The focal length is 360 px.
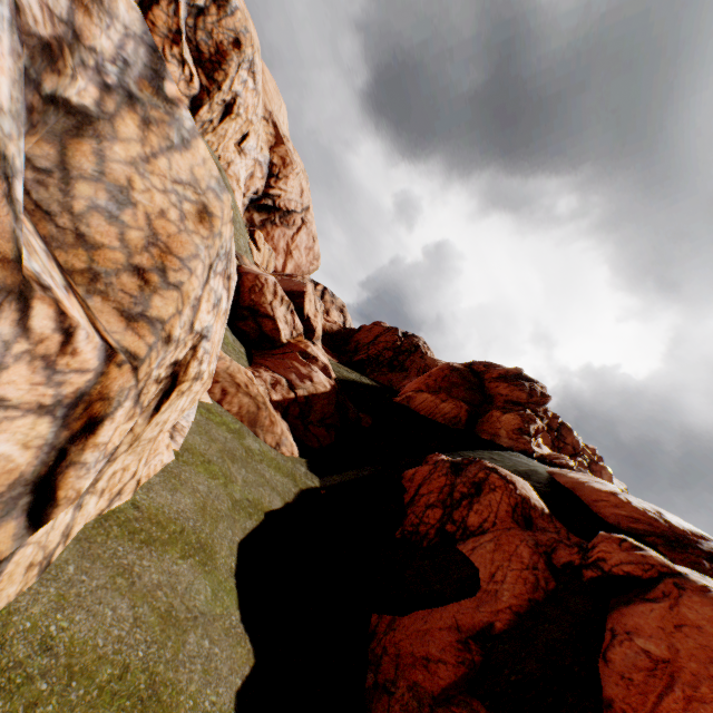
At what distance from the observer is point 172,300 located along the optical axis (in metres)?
5.53

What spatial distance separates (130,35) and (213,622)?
10510mm

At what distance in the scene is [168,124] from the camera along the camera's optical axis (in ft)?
18.4

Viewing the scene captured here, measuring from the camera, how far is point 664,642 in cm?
822

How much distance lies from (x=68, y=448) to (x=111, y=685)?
405cm

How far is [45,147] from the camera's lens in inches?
168

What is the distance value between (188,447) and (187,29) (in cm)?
4522

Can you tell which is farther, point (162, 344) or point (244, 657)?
point (244, 657)

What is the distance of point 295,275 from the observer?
34.7 m

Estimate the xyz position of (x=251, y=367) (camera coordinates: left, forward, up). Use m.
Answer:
(6.51, 22.05, -0.65)

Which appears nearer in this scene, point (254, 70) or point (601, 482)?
point (601, 482)

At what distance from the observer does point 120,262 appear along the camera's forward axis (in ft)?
16.1

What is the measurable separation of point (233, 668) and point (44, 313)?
25.3 ft

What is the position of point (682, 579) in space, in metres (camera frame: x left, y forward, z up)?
(-8.68, 9.50, -5.95)

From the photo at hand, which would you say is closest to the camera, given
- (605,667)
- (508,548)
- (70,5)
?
(70,5)

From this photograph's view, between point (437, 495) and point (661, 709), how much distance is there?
793 cm

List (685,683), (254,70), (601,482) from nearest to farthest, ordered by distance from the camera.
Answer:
1. (685,683)
2. (601,482)
3. (254,70)

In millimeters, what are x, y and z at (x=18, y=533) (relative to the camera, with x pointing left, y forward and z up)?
(4131, 4355, -2157)

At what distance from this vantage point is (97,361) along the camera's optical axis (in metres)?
4.36

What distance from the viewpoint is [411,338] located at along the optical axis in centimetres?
5416

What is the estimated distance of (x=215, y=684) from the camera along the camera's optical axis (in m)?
6.74

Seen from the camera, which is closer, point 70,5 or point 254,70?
point 70,5

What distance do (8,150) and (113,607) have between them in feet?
23.3
